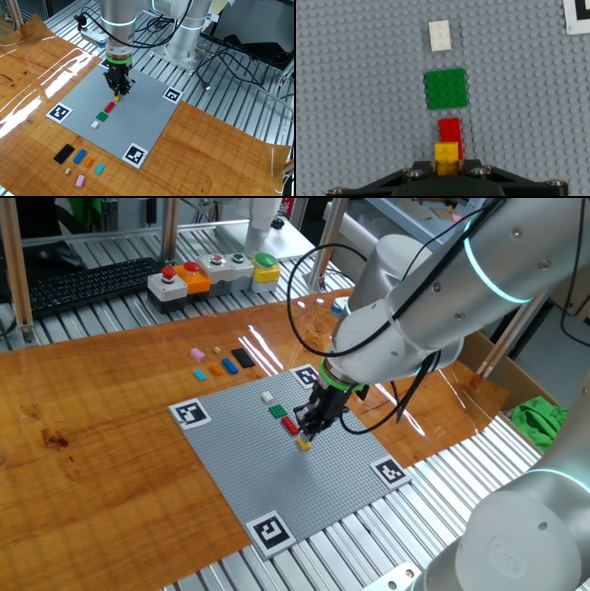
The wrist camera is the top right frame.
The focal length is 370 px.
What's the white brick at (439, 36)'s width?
1.6 cm
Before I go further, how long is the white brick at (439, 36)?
2.4 cm
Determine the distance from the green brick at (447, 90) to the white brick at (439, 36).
4.4 cm
